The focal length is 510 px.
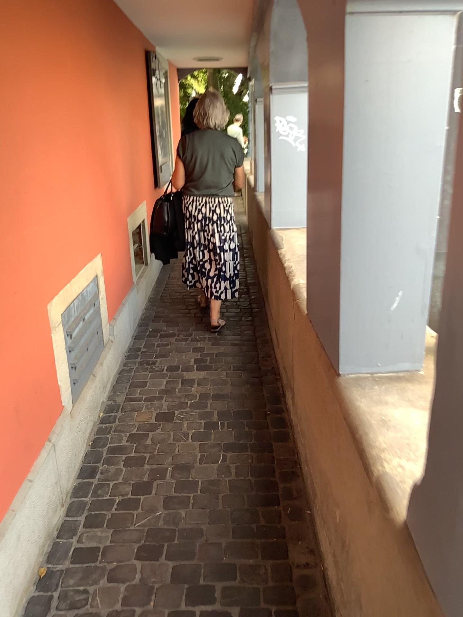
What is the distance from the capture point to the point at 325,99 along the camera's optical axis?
151cm

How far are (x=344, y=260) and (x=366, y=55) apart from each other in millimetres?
484

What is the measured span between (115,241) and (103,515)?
1806mm

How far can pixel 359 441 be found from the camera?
47.7 inches

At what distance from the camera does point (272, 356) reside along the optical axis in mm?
3287

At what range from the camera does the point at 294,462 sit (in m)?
2.28

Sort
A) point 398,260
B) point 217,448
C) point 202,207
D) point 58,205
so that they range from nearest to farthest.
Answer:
1. point 398,260
2. point 58,205
3. point 217,448
4. point 202,207

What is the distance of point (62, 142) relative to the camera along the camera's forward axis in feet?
7.23

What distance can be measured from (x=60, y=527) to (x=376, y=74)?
1.85m

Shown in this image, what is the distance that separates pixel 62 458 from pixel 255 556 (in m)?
0.81

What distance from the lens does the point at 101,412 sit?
2.68m

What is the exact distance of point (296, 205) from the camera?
10.9 feet

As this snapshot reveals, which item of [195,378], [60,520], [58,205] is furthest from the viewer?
[195,378]

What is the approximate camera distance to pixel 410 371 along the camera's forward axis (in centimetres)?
146

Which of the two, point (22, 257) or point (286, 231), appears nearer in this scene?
point (22, 257)

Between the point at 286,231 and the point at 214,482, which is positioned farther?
the point at 286,231

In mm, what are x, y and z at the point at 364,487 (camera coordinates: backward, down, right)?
(-1138, 410, 296)

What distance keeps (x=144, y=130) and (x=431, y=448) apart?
4.28 metres

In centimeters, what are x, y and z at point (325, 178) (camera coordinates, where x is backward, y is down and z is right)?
(-162, -39, 30)

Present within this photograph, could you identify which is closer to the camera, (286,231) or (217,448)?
(217,448)

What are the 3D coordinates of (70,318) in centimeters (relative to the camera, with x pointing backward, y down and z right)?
(-226, 7, -71)

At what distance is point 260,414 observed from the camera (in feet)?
8.81

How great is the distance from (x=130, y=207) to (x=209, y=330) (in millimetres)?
1095
